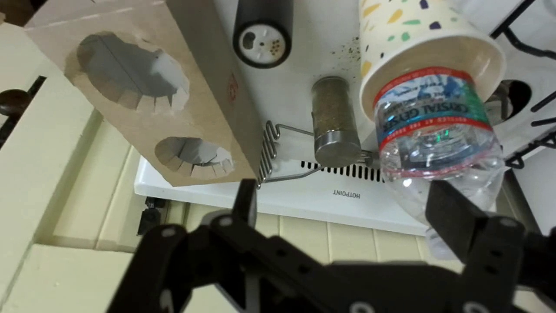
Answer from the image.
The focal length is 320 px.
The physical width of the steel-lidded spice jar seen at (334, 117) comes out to 40 mm.
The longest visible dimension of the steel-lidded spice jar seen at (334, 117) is 98 mm.
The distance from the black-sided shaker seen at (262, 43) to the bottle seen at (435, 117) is 111 mm.
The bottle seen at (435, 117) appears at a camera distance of 167 mm.
